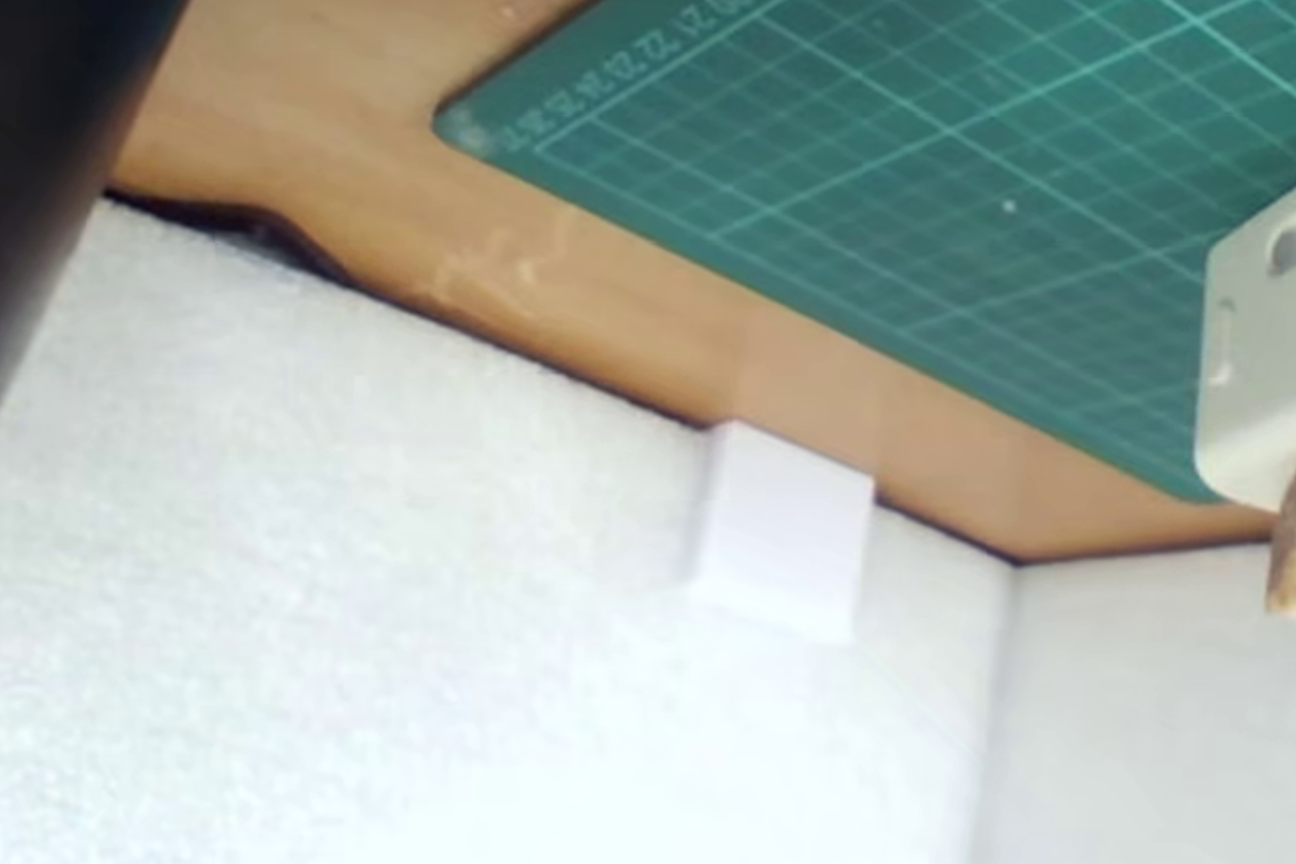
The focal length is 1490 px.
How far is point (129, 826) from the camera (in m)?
0.45
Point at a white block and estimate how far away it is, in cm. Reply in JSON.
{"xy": [790, 503], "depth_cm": 60.6}
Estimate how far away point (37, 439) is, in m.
0.46
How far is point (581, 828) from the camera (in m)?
0.53
